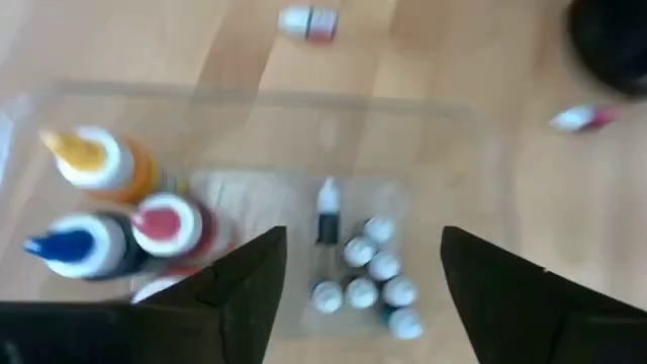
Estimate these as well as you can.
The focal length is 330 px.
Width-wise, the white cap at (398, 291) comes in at 0.8 inches.
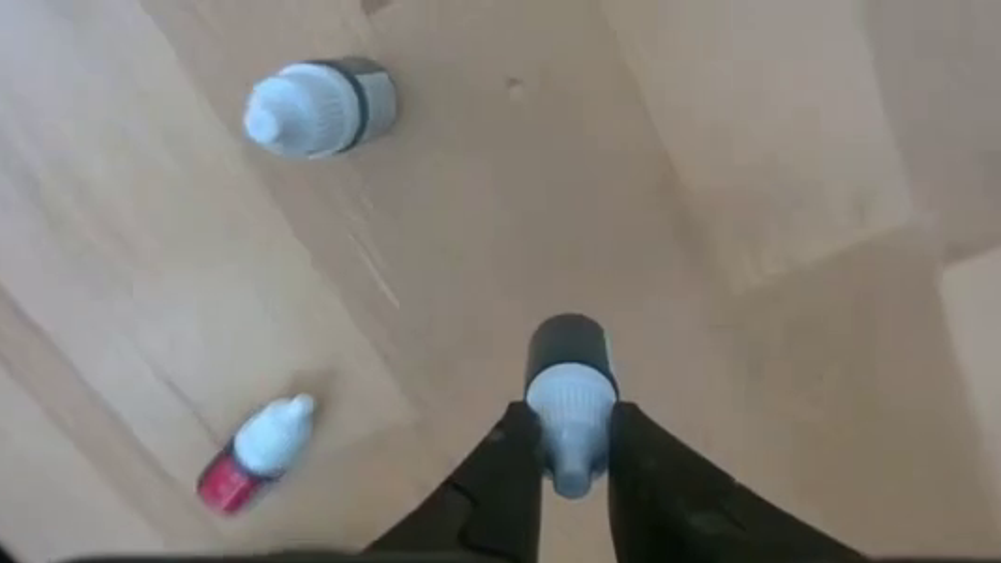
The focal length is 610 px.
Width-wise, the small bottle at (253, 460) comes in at 0.7 inches.
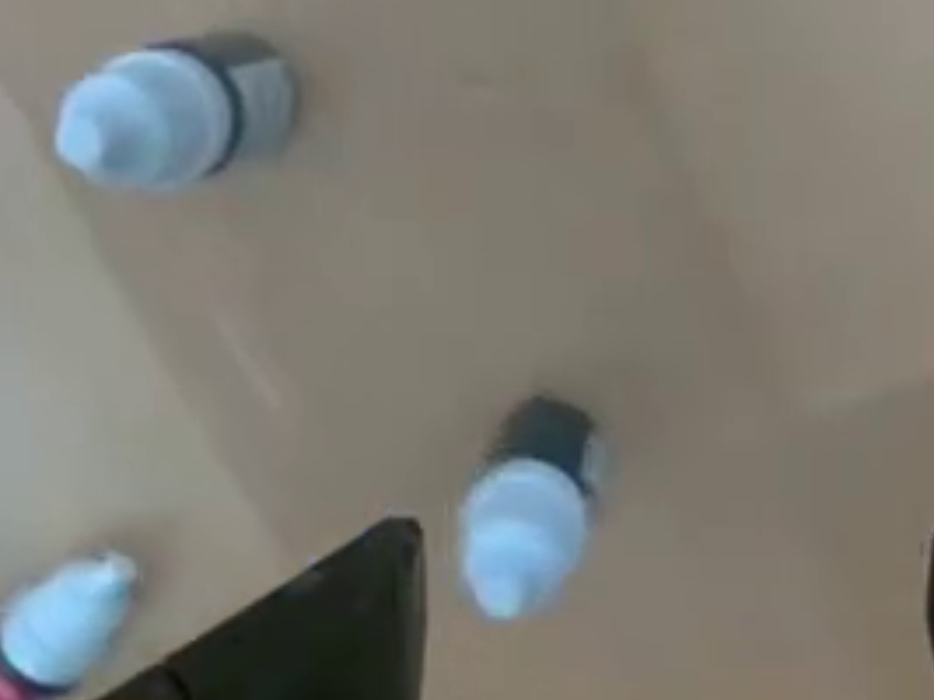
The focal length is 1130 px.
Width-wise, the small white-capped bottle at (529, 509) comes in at 0.7 inches.
